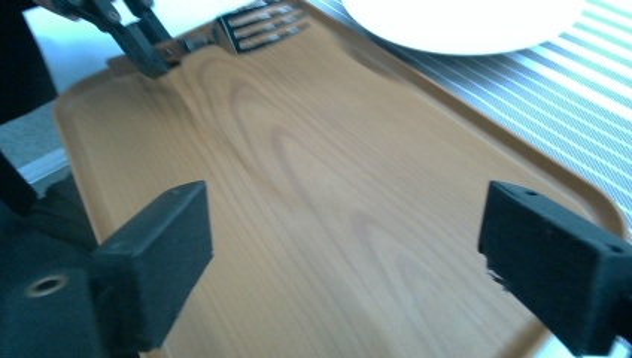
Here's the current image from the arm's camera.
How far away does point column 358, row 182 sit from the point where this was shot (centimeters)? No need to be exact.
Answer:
23 centimeters
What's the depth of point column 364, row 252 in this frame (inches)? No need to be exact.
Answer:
8 inches
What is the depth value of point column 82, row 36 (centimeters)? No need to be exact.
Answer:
36 centimeters
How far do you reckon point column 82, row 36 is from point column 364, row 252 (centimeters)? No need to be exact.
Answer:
39 centimeters
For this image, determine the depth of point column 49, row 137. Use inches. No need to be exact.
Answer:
55 inches
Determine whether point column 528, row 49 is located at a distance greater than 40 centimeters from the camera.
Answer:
No
